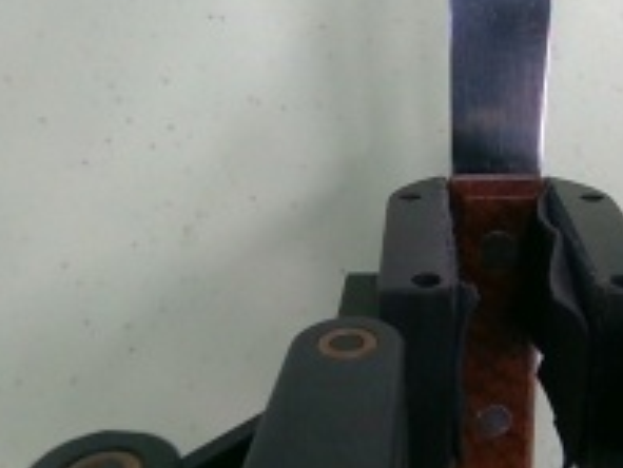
Work out how far the tray floor at (93, 124) is from the camera's viewpoint.
a: 0.06 m
b: 0.22 m
c: 0.11 m
d: 0.03 m
-> c
How much is the distance from the knife at (501, 203) to the tray floor at (93, 124)?
a: 0.06 m
b: 0.03 m
c: 0.02 m
-> a
In this picture, how far from the camera is point (409, 270)?
a: 0.08 m
b: 0.04 m
c: 0.18 m
d: 0.02 m
-> a
